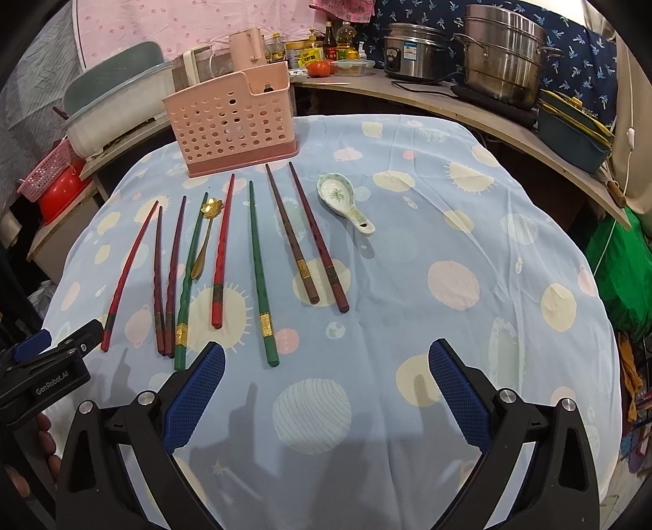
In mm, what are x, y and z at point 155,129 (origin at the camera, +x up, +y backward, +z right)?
(404, -492, -479)

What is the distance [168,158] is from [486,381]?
57.7 cm

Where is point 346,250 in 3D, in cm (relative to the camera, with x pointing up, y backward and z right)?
(2.1, -22.0, 1.7)

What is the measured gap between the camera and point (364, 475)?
0.363 ft

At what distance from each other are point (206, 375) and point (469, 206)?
0.28 meters

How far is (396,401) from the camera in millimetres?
137

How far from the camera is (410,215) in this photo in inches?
9.53

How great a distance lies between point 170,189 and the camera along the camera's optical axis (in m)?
0.33

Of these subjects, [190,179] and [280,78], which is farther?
[190,179]

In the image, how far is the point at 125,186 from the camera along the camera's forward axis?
0.36 metres

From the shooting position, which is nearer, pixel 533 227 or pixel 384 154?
pixel 533 227

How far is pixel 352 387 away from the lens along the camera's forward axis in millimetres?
147

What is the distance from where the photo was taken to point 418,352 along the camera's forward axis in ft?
0.51

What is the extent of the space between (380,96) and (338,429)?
743 mm

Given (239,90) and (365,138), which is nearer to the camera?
(239,90)

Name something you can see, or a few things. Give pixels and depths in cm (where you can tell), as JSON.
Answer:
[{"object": "white ceramic spoon", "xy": [344, 200], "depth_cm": 26.2}, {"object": "rice cooker", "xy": [412, 55]}]

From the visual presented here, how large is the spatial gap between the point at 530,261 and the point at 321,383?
0.23 meters

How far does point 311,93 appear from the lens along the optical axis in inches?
32.96
